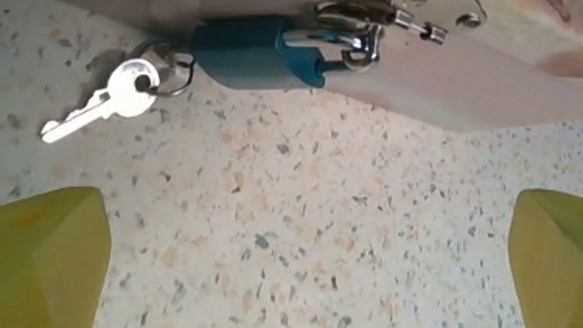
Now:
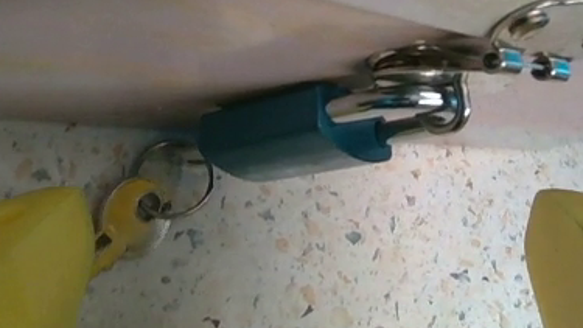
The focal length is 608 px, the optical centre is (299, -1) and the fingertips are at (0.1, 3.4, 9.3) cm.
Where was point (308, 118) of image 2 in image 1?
[270, 41]
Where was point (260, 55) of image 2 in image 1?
out of view
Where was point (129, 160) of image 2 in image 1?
[129, 49]
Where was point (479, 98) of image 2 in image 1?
[389, 53]
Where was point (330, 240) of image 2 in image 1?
[264, 145]
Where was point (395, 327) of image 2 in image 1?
[300, 221]
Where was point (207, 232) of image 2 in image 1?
[174, 114]
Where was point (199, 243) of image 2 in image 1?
[167, 120]
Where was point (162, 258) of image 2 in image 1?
[139, 123]
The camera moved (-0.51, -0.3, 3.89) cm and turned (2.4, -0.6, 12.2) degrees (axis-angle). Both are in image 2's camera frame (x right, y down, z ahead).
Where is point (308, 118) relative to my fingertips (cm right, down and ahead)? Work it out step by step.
Match in image 1: (270, 41)
Lens distortion: small
Corrected for the turn = (270, 41) rotated by (-2.4, 0.6, -12.2) degrees = (289, 71)
Parallax in y = 71 - 118 = -47 px
Pixels from centre = 71 - (-1) = 72 px
Depth = (focal length * move down - pixels from centre * move ahead) / parallax = (608 * (-0.3) - 72 * 3.89) / (-47) = (-182.4 - 280.08) / (-47) = -462.48 / (-47) = 9.8 cm
Right of the camera = (x - centre x) * depth / focal length = (308 - 299) * 9.8 / 608 = 0.1 cm
Down from the camera = (y - centre y) * depth / focal length = (118 - (-1)) * 9.8 / 608 = 1.9 cm
From the fingertips = (right, down, depth) - fingertips = (0.1, 1.9, 9.8) - (0.1, 3.4, 9.3) = (0.0, -1.5, 0.5) cm
If I closed now, would that point be between the fingertips? maybe
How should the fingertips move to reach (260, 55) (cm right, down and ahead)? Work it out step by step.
Match in image 1: out of view, so can't triangulate
Depth ≈ 8.5 cm
Right of the camera = (x - centre x) * depth / focal length = (260 - 299) * 8.5 / 608 = -0.5 cm
Down from the camera = (y - centre y) * depth / focal length = (55 - (-1)) * 8.5 / 608 = 0.8 cm
From the fingertips = (right, down, depth) - fingertips = (-0.5, 0.8, 8.5) - (0.1, 3.4, 9.3) = (-0.6, -2.6, -0.8) cm
If I closed now, would that point be between the fingertips? no
